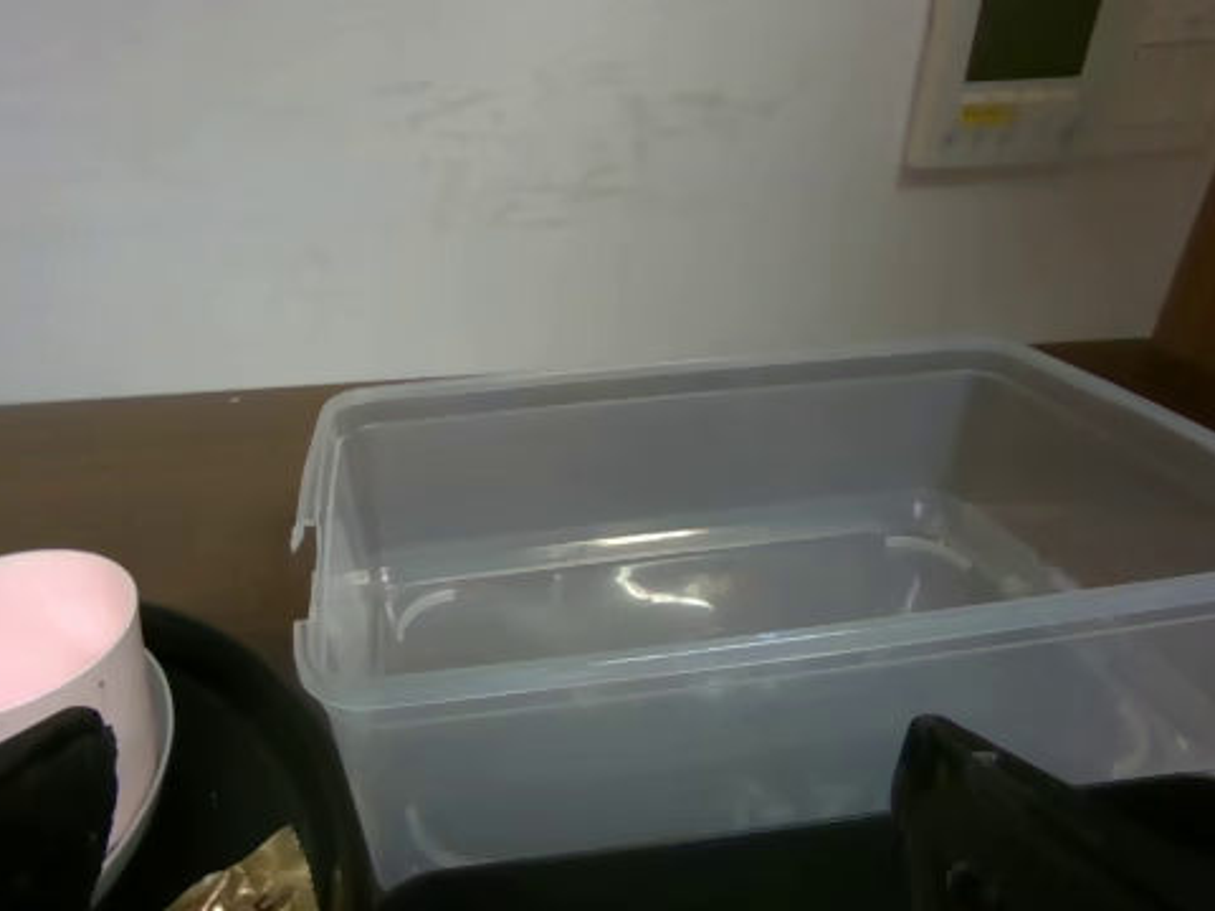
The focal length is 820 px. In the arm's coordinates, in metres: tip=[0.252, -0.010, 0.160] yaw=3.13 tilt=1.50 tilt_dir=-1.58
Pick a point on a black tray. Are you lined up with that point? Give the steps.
Black tray: pixel (249, 735)
Going straight down, the gripper lands: below the image
Error right in the image ≈ -0.104 m
Error up in the image ≈ 0.158 m
Image right, in the arm's axes = (cos(yaw), sin(yaw)) = (cos(3.13), sin(3.13)) = (-1.000, 0.012)
Image up, in the arm's axes = (-sin(yaw), cos(yaw)) = (-0.012, -1.000)
Move = error right · image right + error up · image up = -0.104 · (-1.000, 0.012) + 0.158 · (-0.012, -1.000) = (0.102, -0.159) m
Goal = tip + move = (0.252, -0.010) + (0.102, -0.159) = (0.354, -0.169) m
Length of the move = √(0.102² + (-0.159)²) = 0.189 m
Lined up (within 0.02 m)? 0.189 ≥ 0.02, so no
